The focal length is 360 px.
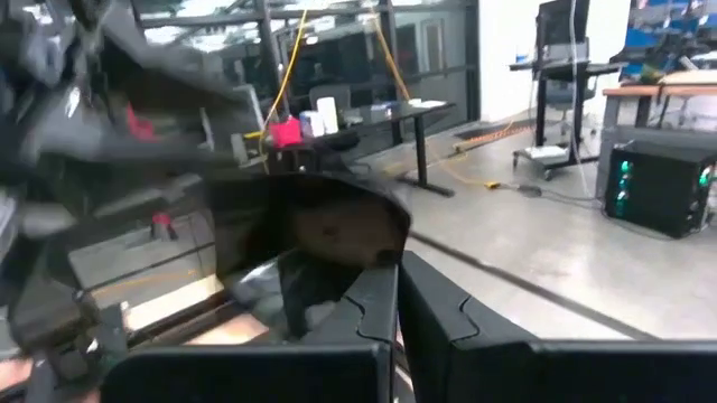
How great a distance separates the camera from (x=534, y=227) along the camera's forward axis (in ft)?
8.28

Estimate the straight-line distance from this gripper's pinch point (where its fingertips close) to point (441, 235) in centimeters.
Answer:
254.1

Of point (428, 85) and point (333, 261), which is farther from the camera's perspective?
point (428, 85)

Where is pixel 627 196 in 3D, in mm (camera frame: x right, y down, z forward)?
(1732, -40, 2382)

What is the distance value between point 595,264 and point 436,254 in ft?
2.96

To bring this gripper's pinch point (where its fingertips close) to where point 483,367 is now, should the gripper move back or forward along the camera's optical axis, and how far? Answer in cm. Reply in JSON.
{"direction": "back", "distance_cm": 6.2}

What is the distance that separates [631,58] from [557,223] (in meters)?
1.39

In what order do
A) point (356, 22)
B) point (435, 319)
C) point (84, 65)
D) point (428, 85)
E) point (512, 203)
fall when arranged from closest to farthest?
point (435, 319) < point (84, 65) < point (512, 203) < point (356, 22) < point (428, 85)

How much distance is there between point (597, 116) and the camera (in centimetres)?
328.5

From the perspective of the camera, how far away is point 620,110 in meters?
2.57

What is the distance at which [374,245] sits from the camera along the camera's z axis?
0.11m

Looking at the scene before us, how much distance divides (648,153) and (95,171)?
2.76 metres

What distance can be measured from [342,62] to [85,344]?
391.9cm

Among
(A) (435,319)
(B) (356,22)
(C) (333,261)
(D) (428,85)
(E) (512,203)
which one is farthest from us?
(D) (428,85)

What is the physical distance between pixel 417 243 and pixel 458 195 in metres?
0.88

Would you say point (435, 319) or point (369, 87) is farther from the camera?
point (369, 87)

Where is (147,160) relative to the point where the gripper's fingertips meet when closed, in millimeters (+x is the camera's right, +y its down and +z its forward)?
(-110, -37, 54)

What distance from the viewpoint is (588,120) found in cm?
333.9

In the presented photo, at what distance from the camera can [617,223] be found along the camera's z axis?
2.43 m

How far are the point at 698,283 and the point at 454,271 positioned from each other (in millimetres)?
1195

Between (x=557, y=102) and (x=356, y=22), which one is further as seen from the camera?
(x=356, y=22)

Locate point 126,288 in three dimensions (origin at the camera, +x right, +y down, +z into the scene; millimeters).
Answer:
(-1604, 574, 2409)

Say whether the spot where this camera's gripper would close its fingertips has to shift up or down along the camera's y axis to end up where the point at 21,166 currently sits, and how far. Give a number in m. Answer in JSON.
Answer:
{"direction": "up", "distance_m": 0.033}

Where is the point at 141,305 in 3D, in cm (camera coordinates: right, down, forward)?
(-43.5, 19.9, 70.0)

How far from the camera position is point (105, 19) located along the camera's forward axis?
189 mm

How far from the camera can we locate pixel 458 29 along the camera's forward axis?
15.641 feet

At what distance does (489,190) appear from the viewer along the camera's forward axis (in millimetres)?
3183
